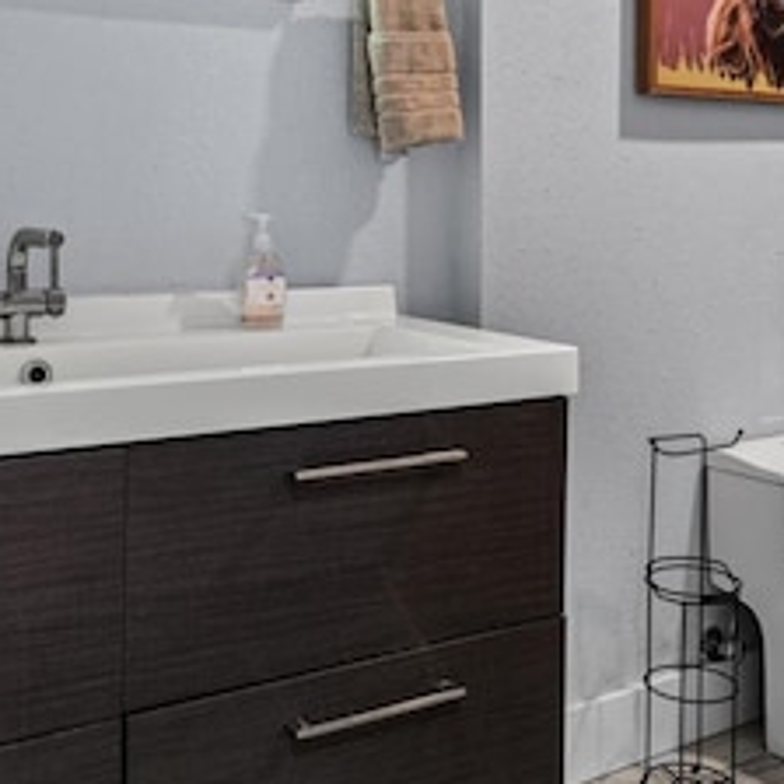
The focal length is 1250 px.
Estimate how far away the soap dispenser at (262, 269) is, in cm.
189.8
